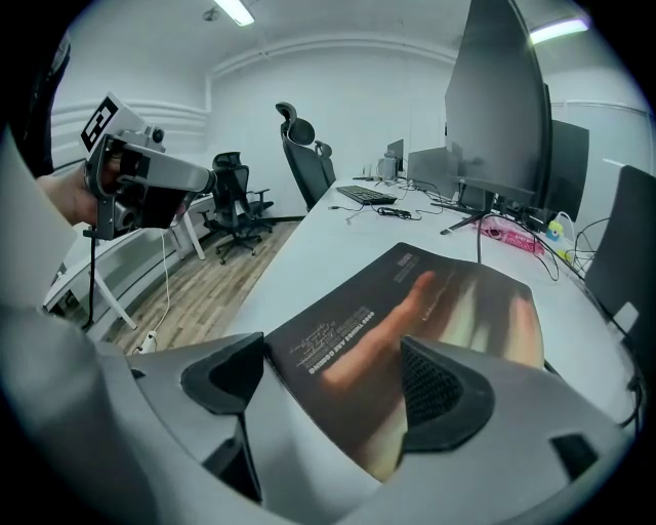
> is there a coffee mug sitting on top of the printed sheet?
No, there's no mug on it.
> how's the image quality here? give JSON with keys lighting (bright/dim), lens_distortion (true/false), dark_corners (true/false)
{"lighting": "bright", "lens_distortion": true, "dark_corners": true}
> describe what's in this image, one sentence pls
A fisheye wrist view of an office, with gripper jaws over a dark printed magazine or poster on a white desk, monitors and a keyboard further back, black chairs around, and a hand holding another device on the left.
> Any idea how far the black office chair at (302, 155) is from pixel (457, 248)? In centimeters, please.
62.5 cm
